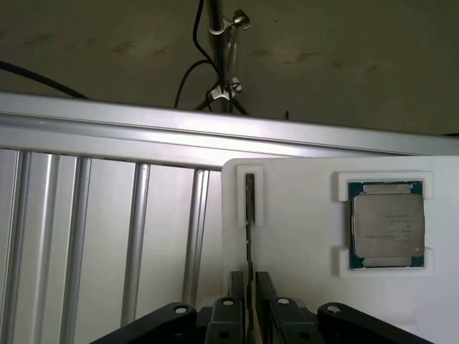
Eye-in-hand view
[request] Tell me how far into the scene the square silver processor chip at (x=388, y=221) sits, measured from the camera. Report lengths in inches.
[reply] It's about 6.6 inches away.
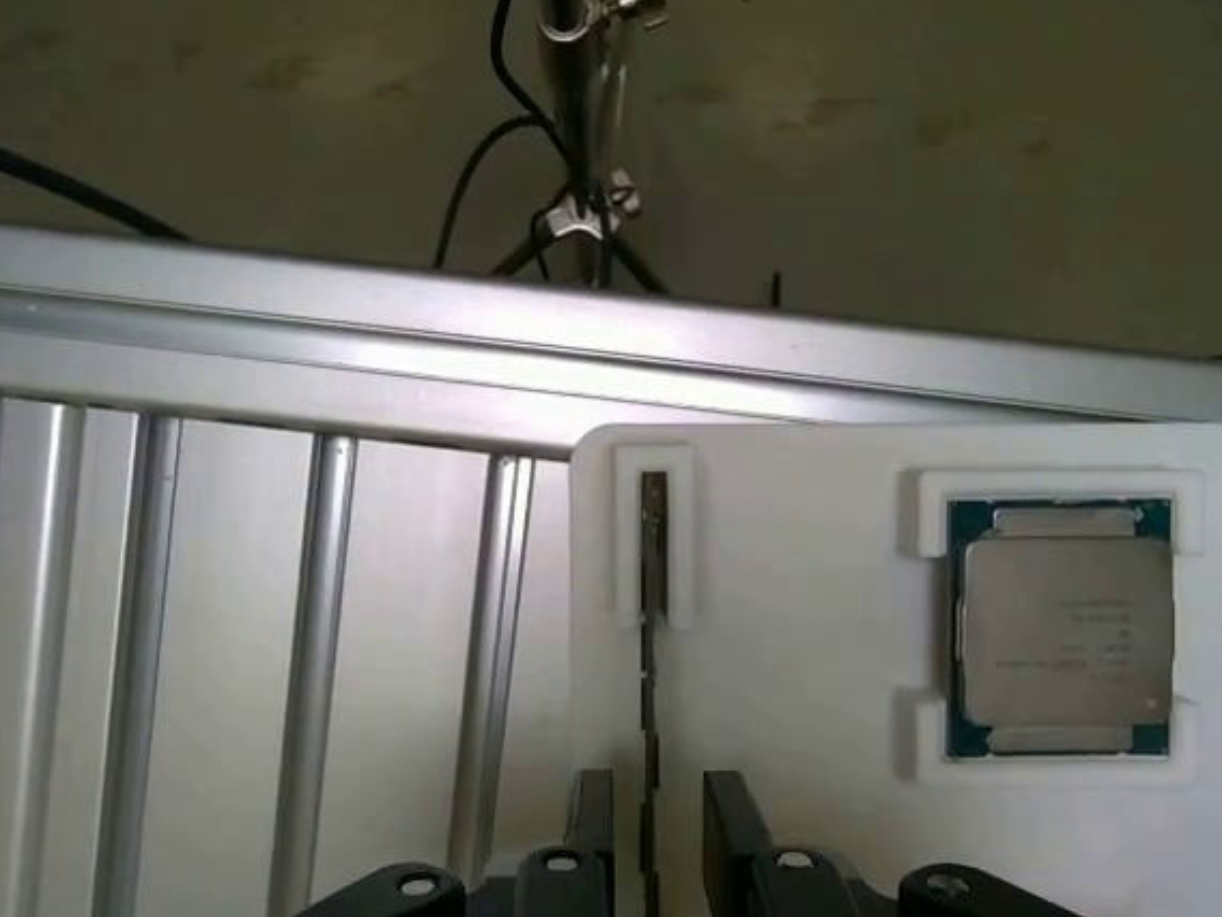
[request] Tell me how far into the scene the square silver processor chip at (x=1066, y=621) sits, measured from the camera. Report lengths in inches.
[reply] It's about 6.6 inches away.
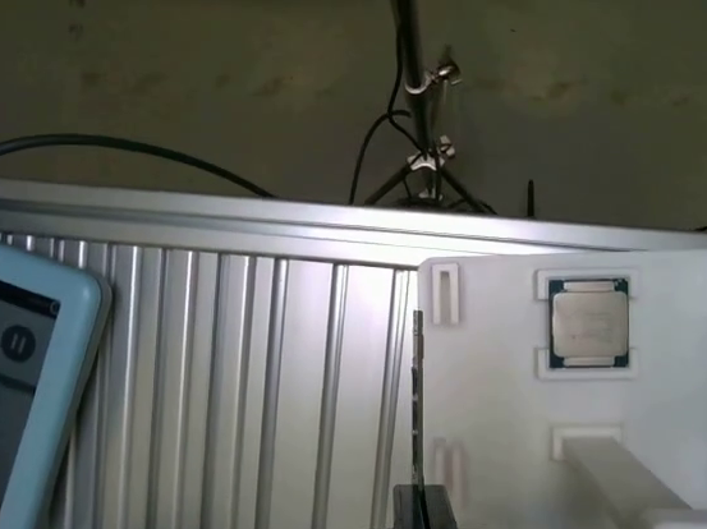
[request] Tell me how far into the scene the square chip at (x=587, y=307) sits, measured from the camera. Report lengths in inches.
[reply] It's about 11.5 inches away.
